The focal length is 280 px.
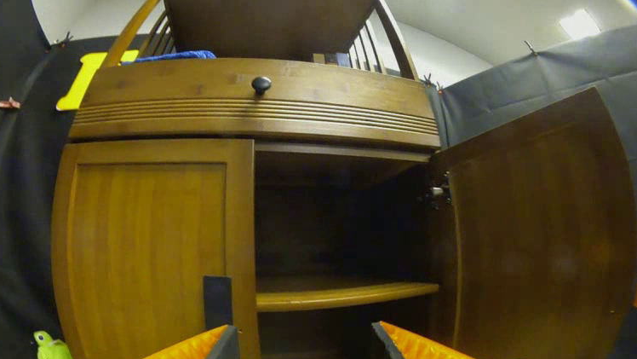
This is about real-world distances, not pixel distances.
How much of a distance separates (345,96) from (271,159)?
0.150 metres

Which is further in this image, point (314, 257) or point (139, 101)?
point (314, 257)

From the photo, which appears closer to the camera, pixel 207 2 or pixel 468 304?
pixel 468 304

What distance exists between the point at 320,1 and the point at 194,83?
21.46 inches

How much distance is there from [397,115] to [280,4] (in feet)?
1.838

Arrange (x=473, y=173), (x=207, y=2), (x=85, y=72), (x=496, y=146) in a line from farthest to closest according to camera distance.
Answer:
(x=85, y=72)
(x=207, y=2)
(x=473, y=173)
(x=496, y=146)

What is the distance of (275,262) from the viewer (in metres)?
0.635

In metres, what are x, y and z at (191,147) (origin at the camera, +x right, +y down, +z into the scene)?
(-0.154, -0.047, 0.304)

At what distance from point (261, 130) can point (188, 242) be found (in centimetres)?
17.8

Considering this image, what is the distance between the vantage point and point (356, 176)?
50.5 cm

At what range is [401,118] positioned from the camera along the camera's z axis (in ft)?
1.290

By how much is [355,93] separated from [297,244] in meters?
0.436

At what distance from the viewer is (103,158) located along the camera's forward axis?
269 mm

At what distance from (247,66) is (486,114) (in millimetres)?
1186

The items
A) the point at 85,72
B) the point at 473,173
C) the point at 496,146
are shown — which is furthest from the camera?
the point at 85,72

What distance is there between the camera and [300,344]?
60.1 cm

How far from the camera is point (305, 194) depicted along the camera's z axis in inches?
27.00

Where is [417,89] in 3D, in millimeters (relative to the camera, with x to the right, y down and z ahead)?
(174, -180, 431)

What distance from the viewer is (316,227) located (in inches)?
26.43

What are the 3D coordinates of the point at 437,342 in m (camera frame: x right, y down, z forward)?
(0.186, 0.271, 0.314)

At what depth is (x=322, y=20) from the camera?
697 mm

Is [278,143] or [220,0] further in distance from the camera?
[220,0]

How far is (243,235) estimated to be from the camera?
292mm
